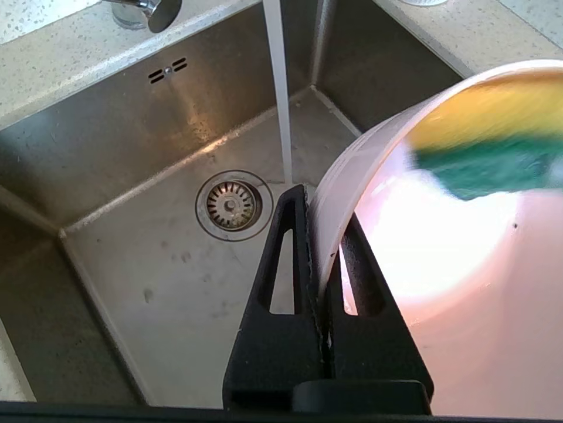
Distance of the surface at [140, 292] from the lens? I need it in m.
~0.518 metres
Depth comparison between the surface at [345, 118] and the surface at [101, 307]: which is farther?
the surface at [345, 118]
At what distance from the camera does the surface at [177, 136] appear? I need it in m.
~0.539 metres
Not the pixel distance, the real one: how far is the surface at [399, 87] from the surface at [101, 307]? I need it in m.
~0.485 metres
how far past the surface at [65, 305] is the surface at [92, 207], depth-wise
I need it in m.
~0.095 metres
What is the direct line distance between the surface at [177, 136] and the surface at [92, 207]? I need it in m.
~0.155 metres
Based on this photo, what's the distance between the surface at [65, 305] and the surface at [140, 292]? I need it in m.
~0.099 metres
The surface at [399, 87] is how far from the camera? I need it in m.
~0.486 metres
